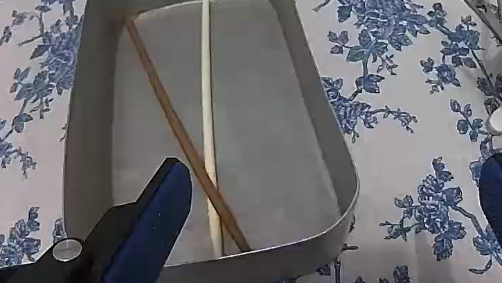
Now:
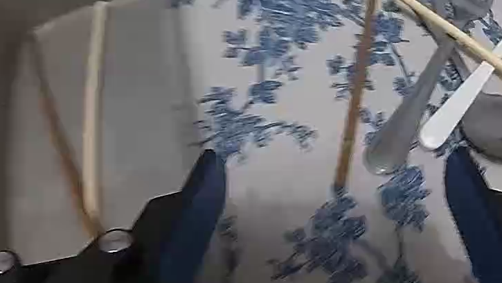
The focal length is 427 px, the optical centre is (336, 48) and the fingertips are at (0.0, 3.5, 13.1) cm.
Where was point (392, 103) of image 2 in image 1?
[476, 97]
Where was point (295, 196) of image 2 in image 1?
[402, 169]
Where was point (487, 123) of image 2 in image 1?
out of view
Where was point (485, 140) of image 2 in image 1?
out of view
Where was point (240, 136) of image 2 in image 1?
[352, 118]
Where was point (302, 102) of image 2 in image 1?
[402, 93]
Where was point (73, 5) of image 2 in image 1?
out of view
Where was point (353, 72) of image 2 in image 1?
[442, 71]
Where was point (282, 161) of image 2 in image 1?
[390, 140]
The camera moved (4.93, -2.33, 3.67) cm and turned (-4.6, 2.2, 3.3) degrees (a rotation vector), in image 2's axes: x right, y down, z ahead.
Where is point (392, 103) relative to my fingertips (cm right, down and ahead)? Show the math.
In image 1: (476, 97)
Lens distortion: too large to triangulate
Depth ~ 22.4 cm
Right of the camera = (x - centre x) * depth / focal length = (392 - 336) * 22.4 / 427 = 2.9 cm
Down from the camera = (y - centre y) * depth / focal length = (103 - 48) * 22.4 / 427 = 2.9 cm
Offset = (right, down, depth) - fingertips = (2.9, 2.9, 22.4) - (0.0, 3.5, 13.1) = (2.9, -0.6, 9.3) cm
Would closing now pinch that exact spot? no
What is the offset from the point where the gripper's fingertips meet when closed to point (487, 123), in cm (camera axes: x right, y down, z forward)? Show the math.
In image 1: out of view, so can't triangulate
Depth ~ 20.3 cm
Right of the camera ~ 7.6 cm
Down from the camera ~ 3.8 cm
Offset = (right, down, depth) - fingertips = (7.6, 3.8, 20.3) - (0.0, 3.5, 13.1) = (7.6, 0.3, 7.2) cm
Would closing now pinch that exact spot? no
